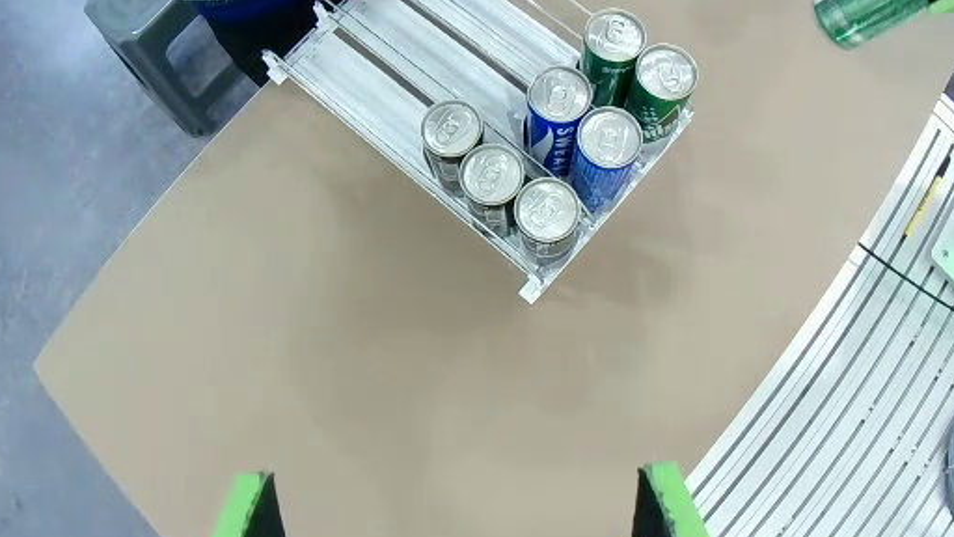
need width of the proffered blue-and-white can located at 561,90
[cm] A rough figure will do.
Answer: I'd put it at 4 centimetres.
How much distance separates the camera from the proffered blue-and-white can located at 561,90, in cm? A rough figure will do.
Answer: Looks like 52 centimetres.
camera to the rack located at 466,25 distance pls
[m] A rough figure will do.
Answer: Its depth is about 0.68 metres.
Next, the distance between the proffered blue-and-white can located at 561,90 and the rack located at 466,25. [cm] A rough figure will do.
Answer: Just about 22 centimetres.
